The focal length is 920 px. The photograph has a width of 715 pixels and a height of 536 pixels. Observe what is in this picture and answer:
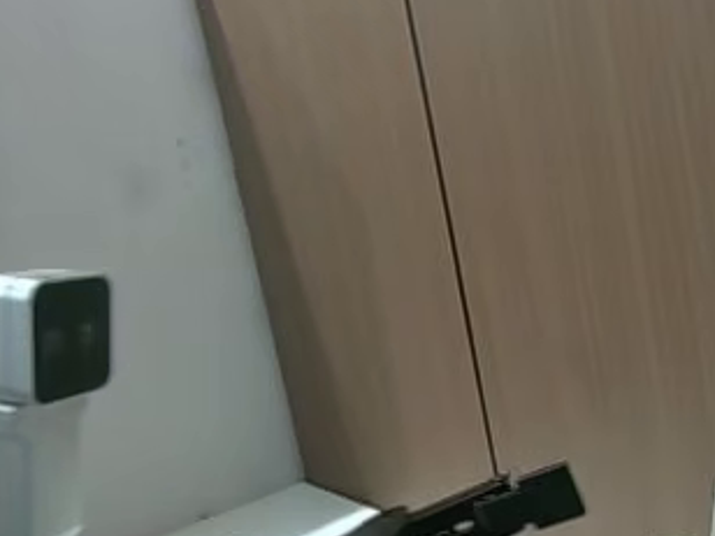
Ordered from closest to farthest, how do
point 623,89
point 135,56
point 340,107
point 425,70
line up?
point 623,89 → point 425,70 → point 340,107 → point 135,56

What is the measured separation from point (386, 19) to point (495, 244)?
17.9 centimetres

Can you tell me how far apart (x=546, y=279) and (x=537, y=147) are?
3.26 inches

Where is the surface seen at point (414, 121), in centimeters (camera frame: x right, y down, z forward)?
(4.1, -10.2, 66.7)

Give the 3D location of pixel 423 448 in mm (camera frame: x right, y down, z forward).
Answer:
(58, 158, 782)

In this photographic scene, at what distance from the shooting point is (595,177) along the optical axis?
516 millimetres

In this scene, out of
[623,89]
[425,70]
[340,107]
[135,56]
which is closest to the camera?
[623,89]

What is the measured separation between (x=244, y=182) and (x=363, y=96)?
275 millimetres

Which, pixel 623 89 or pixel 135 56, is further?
pixel 135 56

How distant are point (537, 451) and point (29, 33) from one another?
23.89 inches

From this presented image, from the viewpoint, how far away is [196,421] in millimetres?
967

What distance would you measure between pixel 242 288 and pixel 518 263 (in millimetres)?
453

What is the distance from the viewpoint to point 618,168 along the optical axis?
0.499 m

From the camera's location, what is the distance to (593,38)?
1.618 feet

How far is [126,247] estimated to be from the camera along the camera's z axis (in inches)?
36.64

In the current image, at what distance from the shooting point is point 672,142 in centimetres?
46.3

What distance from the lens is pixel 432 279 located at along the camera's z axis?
0.700m

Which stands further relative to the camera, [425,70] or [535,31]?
[425,70]

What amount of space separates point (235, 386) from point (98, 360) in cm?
67.4

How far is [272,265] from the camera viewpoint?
3.144ft

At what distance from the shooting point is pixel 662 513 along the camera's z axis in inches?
20.95

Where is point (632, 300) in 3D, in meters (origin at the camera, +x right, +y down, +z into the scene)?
(0.156, 0.019, 0.512)
